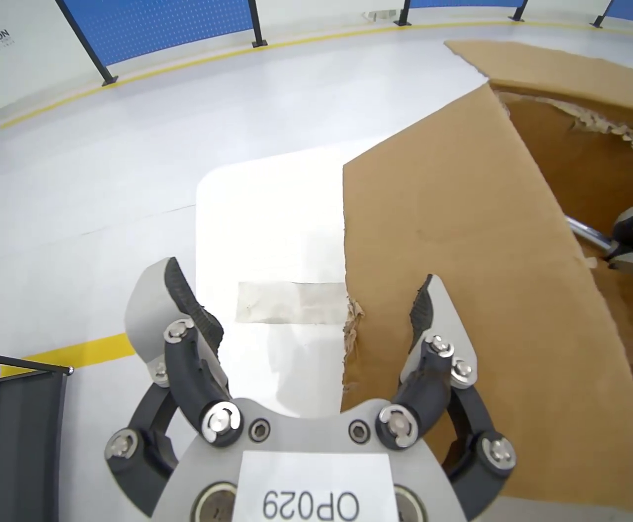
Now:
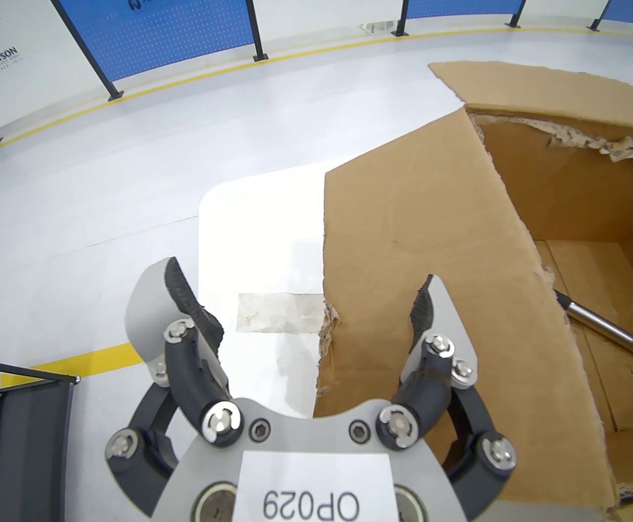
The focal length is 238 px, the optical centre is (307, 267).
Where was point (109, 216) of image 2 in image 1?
[103, 204]
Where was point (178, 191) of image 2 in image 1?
[174, 179]
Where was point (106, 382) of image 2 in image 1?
[101, 373]
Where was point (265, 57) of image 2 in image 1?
[264, 43]
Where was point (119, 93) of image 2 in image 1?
[114, 78]
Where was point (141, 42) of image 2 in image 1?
[136, 26]
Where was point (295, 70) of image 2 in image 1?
[295, 57]
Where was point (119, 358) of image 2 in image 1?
[114, 348]
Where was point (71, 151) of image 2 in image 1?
[64, 137]
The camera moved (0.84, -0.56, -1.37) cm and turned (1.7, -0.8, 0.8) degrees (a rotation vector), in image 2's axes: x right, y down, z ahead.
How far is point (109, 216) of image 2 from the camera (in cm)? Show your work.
In image 1: (103, 204)
Lens distortion: too large to triangulate
Estimated depth ≈ 127.0 cm
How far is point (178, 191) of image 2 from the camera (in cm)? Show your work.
In image 1: (174, 179)
Lens distortion: small
Without the rotation = (174, 179) rotated by (-1.7, 0.8, -0.8) degrees = (179, 189)
Shift in y = 189 - 191 = -2 px, too small to triangulate
Estimated depth ≈ 132.3 cm
